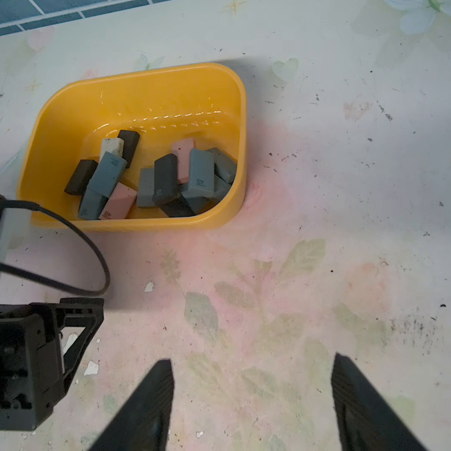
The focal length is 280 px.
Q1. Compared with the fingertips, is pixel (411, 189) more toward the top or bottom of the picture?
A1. Pixel (411, 189) is closer to the top edge than the fingertips.

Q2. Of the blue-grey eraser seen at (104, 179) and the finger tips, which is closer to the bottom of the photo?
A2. The finger tips are closer to the bottom edge than the blue-grey eraser seen at (104, 179).

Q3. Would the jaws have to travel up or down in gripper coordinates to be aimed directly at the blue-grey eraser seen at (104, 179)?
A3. Go down.

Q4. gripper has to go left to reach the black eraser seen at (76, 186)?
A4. Yes

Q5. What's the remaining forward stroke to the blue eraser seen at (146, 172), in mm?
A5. About 254 millimetres along the axis.

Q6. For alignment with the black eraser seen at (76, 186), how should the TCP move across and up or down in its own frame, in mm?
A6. You'd move 206 millimetres to the left and 46 millimetres down.

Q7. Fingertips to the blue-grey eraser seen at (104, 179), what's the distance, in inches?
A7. About 11.5 inches straight-line.

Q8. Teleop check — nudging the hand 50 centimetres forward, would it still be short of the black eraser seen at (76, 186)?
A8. No

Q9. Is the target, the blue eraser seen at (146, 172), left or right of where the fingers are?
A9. Left, I think.

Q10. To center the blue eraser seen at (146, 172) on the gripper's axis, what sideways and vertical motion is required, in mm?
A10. The sideways and vertical offset from the gripper's axis to the blue eraser seen at (146, 172) is 118 millimetres to the left and 29 millimetres down.

